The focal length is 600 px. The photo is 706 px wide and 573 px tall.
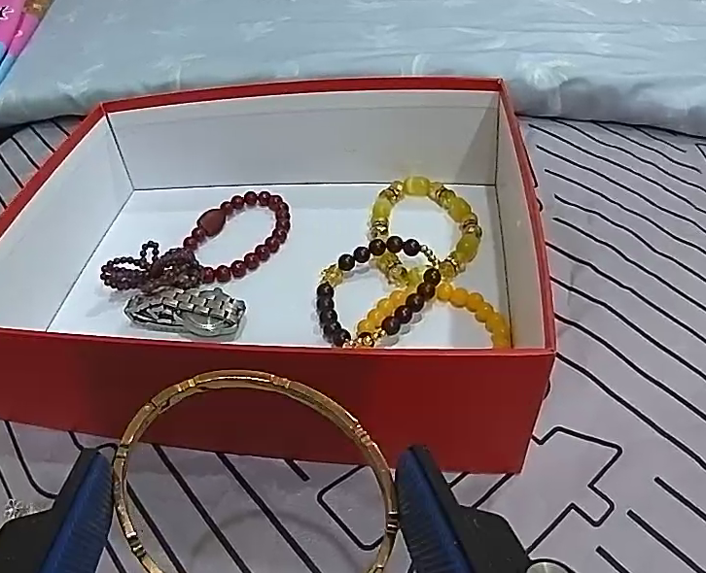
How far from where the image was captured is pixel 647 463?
0.199 metres

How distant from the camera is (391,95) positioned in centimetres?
30.1

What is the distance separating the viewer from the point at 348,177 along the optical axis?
1.103 feet

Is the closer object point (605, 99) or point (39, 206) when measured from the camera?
point (39, 206)

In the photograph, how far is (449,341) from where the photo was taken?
0.818 ft

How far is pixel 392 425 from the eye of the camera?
188 millimetres

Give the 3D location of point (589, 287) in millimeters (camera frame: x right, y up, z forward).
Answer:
(110, 0, 265)

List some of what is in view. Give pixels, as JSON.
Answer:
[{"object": "rigid gold bangle", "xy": [252, 505]}, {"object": "silver link watch band", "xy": [189, 314]}]

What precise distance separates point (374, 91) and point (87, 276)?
18.1 centimetres

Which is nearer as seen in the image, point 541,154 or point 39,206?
point 39,206

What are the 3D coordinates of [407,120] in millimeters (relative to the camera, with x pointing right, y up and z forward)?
(30, 87, 310)

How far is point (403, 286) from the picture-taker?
272 millimetres

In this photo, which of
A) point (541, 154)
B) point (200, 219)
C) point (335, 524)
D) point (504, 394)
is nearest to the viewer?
point (504, 394)

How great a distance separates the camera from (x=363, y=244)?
0.300m

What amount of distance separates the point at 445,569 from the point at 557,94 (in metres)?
0.343

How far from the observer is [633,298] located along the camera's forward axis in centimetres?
25.7

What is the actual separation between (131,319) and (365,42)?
26.9 centimetres

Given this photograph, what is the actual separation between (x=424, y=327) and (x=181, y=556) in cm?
13.5
